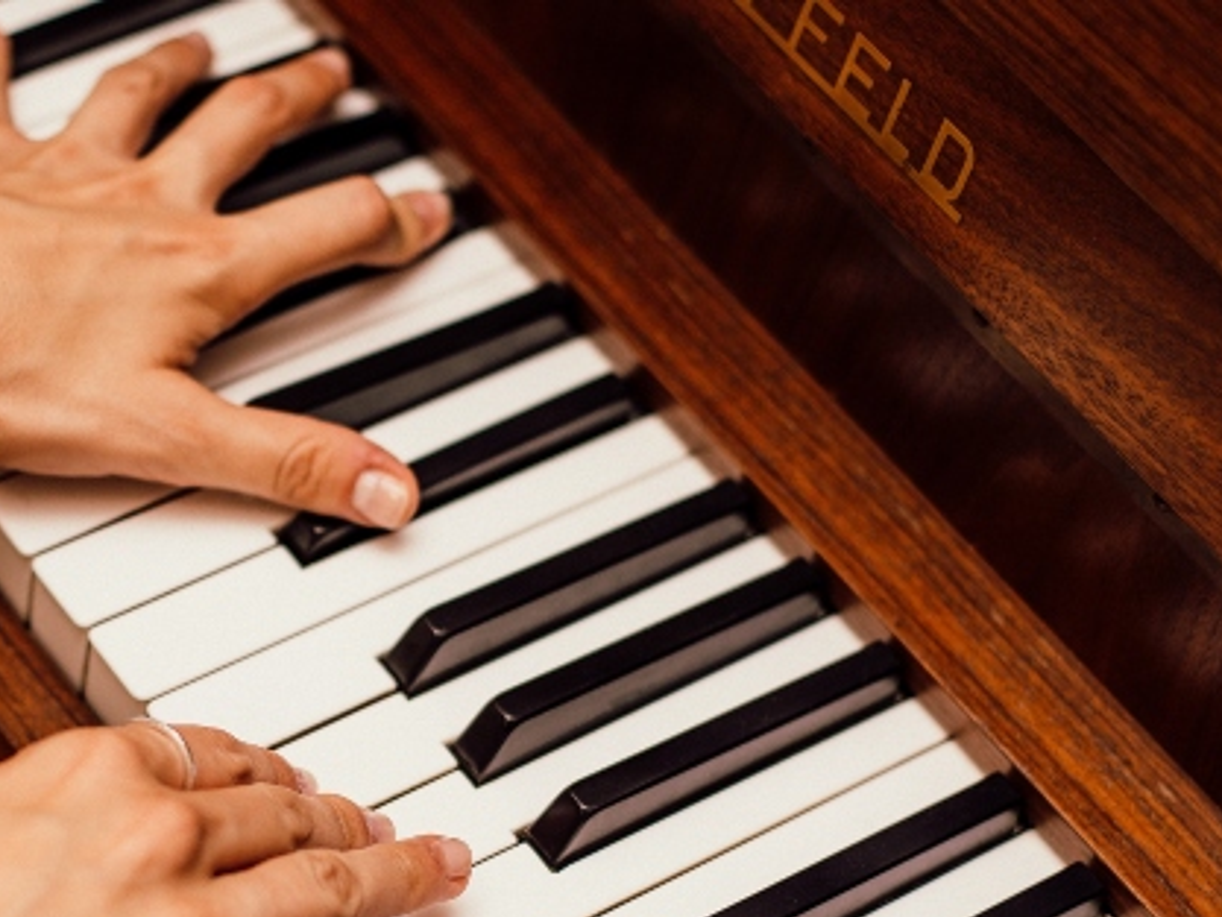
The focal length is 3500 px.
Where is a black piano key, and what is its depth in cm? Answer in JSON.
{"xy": [710, 757], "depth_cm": 77.9}
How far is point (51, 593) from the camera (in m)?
0.782
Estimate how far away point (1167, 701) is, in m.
0.774
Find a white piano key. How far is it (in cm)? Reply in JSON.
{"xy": [649, 854], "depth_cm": 77.0}
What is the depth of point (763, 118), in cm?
79.6
